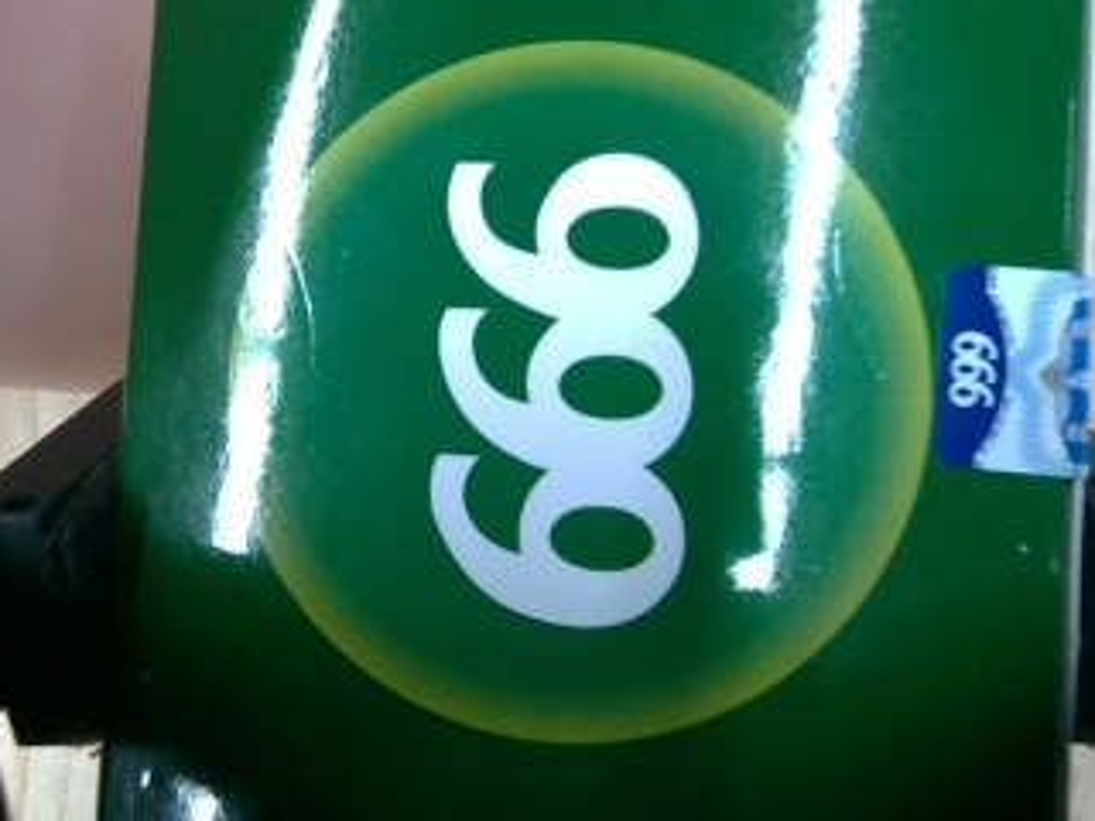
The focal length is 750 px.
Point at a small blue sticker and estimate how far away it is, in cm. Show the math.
Pixel: (994, 319)
Edge pixels: (1011, 470), (1021, 269)
Size in the image = √((1021 - 1011)² + (470 - 269)²) = 201 px
True size ≈ 1.7 cm
Depth = focal length · true size / size in the image = 750 · 1.7 / 201 = 6.3 cm
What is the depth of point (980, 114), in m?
0.06
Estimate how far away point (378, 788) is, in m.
0.06
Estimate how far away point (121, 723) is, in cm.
6.6
